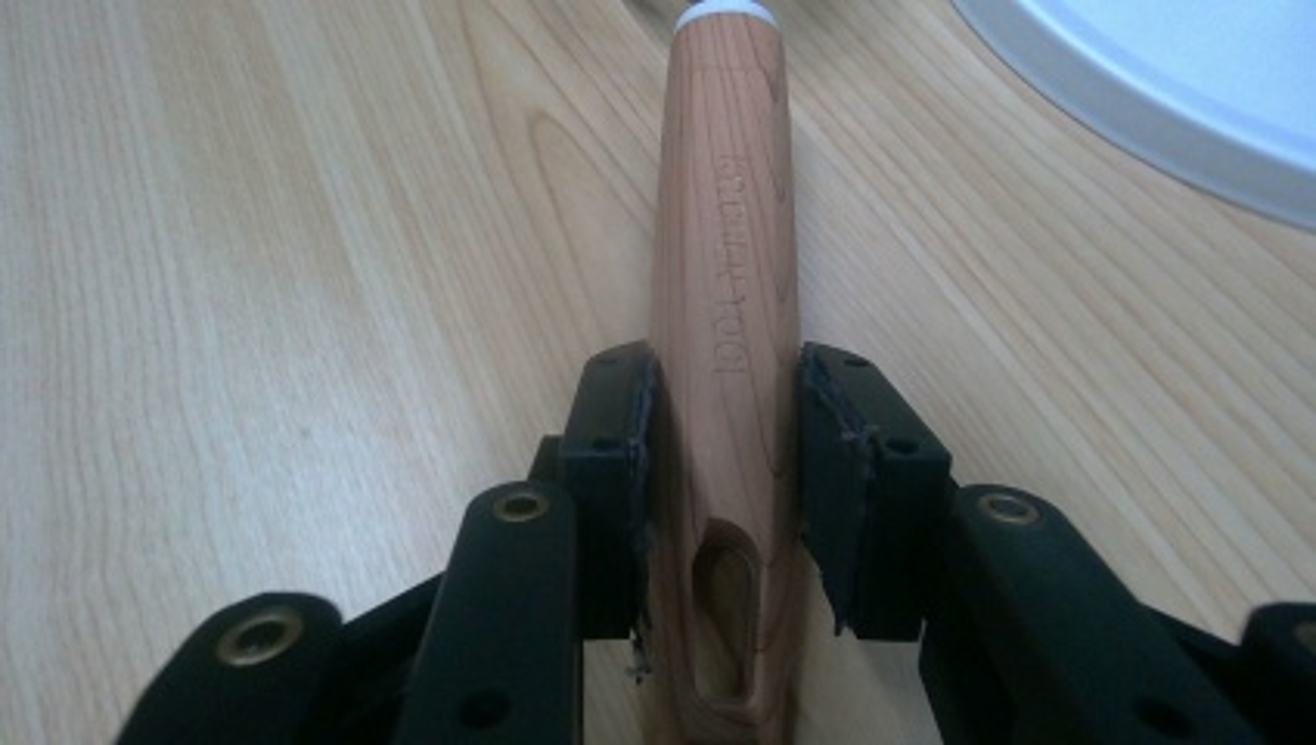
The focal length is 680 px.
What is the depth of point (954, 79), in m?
0.151
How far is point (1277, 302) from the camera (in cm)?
12.7
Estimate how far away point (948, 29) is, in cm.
15.9
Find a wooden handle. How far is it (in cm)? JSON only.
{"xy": [724, 569], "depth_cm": 8.5}
